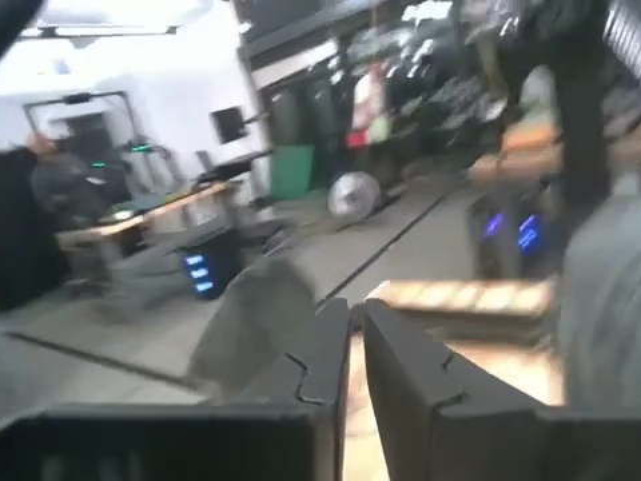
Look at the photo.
Question: What distance is the point at (481, 221) from the camera at?
(1) 1.29 m
(2) 5.08 m
(3) 2.56 m
Answer: 3

Question: Relative to the camera, is the point at (377, 150) farther off than the point at (428, 444)?
(1) Yes
(2) No
Answer: 1

Question: Depth-wise, which is further back, the point at (255, 40) or the point at (56, 215)?
(1) the point at (56, 215)
(2) the point at (255, 40)
Answer: 2

Question: What's the distance to the point at (444, 247) from the camera position?
(1) 3.46 m
(2) 1.85 m
(3) 6.49 m
Answer: 1

Question: What's the distance from my viewpoint to the point at (48, 360)?
(1) 3.13 m
(2) 2.12 m
Answer: 1

